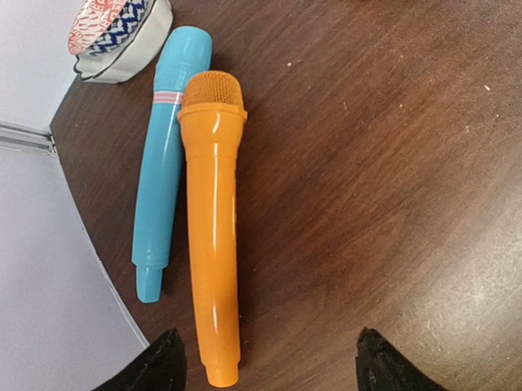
**Which way, right or left, must a person slide the orange toy microphone located at (213, 116) in this image to put it in line with the gripper?**
right

**Suppose the gripper extends 9 centimetres forward. Do the fingertips end up short of the point level with the blue toy microphone located at (185, 56)? Answer yes or no.**
yes

**Right or left — which way should the gripper go to back away from the blue toy microphone located at (185, 56)?**
right

**Going by the picture alone, is the orange toy microphone located at (213, 116) up or down from the blue toy microphone located at (185, 56)? One word.**
down

